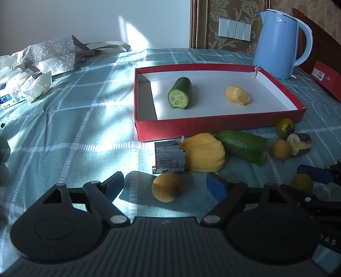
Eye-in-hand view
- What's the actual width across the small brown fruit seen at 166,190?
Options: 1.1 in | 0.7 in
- 1.1 in
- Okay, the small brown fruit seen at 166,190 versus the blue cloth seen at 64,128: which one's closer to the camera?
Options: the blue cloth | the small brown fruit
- the small brown fruit
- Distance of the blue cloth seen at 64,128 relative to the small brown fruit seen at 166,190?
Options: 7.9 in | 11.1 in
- 7.9 in
